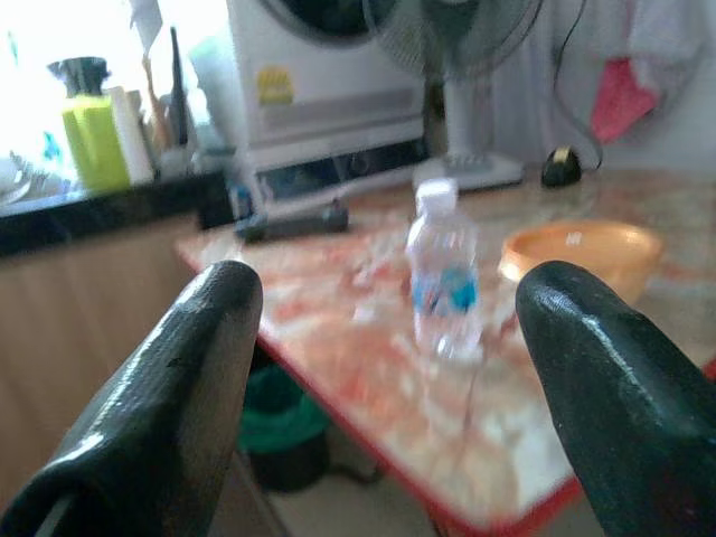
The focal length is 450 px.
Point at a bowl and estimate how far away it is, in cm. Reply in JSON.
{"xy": [581, 256], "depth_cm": 40.6}
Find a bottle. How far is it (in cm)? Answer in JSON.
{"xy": [444, 275], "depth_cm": 33.3}
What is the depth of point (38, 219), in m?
0.980
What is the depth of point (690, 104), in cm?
91.6
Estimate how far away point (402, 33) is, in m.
0.927
